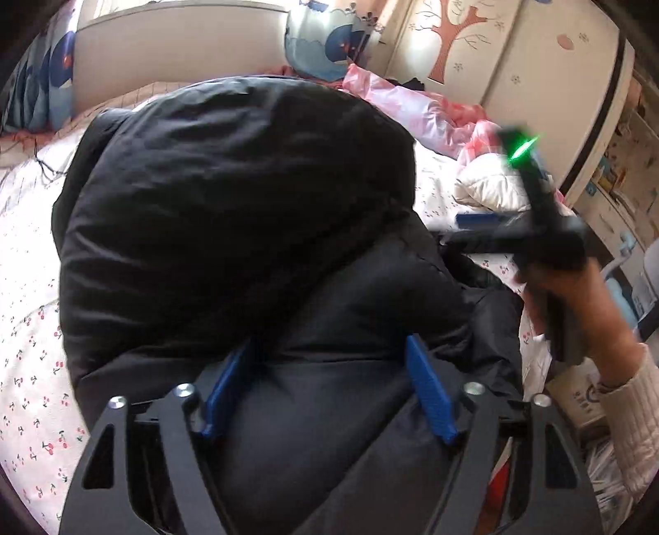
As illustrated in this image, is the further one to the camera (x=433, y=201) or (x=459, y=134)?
(x=459, y=134)

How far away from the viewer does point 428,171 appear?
0.556 metres

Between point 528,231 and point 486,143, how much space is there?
712 mm

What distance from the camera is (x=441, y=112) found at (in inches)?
25.99

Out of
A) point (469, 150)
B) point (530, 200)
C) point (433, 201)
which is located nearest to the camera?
point (530, 200)

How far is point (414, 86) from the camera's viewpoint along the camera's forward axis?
1.067 metres

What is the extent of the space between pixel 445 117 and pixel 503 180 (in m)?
0.382

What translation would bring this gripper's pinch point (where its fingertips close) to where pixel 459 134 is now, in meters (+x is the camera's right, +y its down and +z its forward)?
(0.433, -0.498, 0.538)

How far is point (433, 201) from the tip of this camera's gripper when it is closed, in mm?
431

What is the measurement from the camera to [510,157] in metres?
0.123

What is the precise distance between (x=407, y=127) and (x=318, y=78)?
1.617 feet

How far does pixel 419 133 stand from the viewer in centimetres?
67.6

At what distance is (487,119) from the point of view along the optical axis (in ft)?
2.449

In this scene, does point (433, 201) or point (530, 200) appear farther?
point (433, 201)

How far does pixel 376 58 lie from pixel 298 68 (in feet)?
1.844

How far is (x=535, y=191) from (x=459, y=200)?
1.383 feet

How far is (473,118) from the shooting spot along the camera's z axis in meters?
0.719

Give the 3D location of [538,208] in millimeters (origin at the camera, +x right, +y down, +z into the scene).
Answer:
(136, -43, 120)

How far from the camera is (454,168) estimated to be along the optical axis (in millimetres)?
598

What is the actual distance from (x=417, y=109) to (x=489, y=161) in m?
0.314

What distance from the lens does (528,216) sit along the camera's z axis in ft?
0.428

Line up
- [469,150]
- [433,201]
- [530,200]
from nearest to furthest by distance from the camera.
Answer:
1. [530,200]
2. [433,201]
3. [469,150]

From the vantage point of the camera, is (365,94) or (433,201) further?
(365,94)

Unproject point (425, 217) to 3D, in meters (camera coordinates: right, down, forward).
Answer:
(0.166, -0.099, 0.412)

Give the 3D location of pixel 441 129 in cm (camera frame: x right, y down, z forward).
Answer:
(35.6, -46.2, 65.3)
